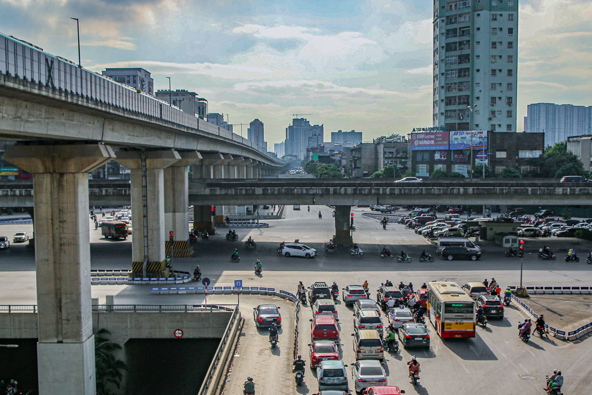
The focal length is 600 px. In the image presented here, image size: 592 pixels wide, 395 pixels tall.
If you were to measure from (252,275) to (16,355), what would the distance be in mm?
18533

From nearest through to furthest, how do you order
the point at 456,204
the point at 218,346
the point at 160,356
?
the point at 218,346
the point at 160,356
the point at 456,204

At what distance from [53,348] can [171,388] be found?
34.7 ft

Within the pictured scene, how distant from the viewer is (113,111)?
32314 mm

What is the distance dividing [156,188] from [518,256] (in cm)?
3507

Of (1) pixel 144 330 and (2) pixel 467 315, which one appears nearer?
(2) pixel 467 315

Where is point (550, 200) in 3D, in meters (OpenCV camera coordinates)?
(27.11, 0.28, 63.27)

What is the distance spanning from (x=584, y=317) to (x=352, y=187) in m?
33.0

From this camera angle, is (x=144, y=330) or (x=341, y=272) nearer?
(x=144, y=330)

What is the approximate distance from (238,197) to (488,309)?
37.5 meters

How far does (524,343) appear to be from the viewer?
30643mm

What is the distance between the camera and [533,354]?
94.4 ft

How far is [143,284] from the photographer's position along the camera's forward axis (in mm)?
45965

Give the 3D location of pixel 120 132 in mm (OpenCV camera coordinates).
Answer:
(-10413, -3831, 36025)

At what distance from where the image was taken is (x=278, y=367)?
27392 mm

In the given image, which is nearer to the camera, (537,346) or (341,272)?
(537,346)

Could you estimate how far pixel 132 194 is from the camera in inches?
1884

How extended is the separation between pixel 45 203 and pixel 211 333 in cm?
1296

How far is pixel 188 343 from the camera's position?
1563 inches

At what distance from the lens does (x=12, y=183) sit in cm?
6720

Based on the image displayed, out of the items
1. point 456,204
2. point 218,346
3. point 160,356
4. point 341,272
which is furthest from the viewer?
point 456,204

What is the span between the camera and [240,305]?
1543 inches

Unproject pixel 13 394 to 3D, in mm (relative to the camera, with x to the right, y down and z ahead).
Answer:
(-16449, 11491, 34888)
